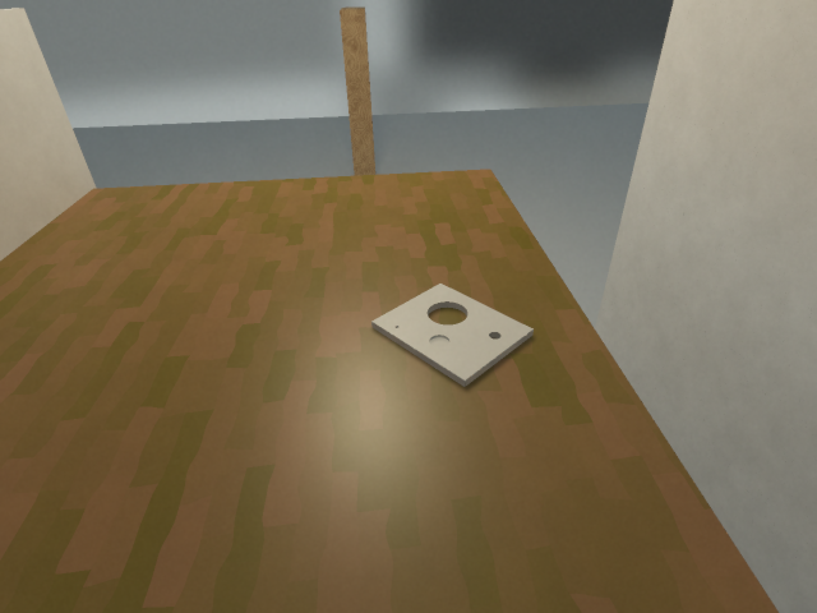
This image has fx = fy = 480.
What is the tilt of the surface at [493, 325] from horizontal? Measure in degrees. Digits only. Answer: 0
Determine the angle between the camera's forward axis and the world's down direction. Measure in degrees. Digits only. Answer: 56
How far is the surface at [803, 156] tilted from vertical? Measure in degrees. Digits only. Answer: 0
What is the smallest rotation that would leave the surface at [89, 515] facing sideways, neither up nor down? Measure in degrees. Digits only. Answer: 90
